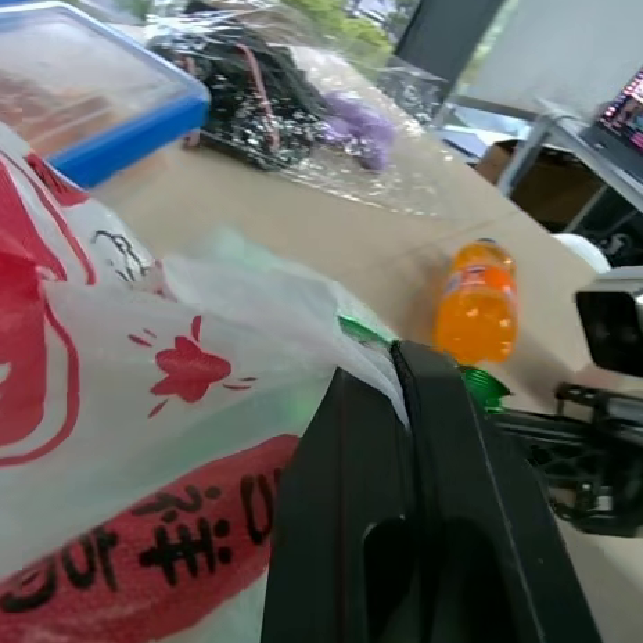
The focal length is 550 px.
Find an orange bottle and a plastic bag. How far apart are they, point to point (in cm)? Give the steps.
Orange bottle: pixel (476, 326), depth ≈ 38.4 cm
Plastic bag: pixel (322, 111), depth ≈ 52.4 cm
Difference in the image plane ≈ 23.5 cm
Depth difference = 52.4 − 38.4 = 14.0 cm
Straight-line distance = √(difference in the image plane² + depth difference²) = √(23.5² + 14.0²) = 27.4 cm
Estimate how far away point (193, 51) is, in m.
0.448
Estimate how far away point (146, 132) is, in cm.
33.1
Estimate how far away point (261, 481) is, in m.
0.092
